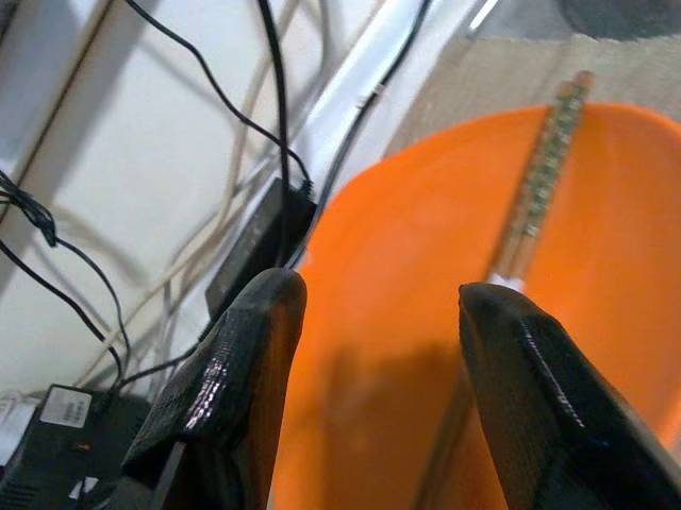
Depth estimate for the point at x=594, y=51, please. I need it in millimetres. Around 199 mm.
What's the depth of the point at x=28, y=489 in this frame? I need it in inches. 13.9 in, roughly.
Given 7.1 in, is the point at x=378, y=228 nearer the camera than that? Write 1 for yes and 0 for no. 0
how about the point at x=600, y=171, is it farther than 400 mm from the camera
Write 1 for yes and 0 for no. 0
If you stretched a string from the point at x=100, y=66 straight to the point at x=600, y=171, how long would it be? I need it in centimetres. They're about 33.2 cm apart.
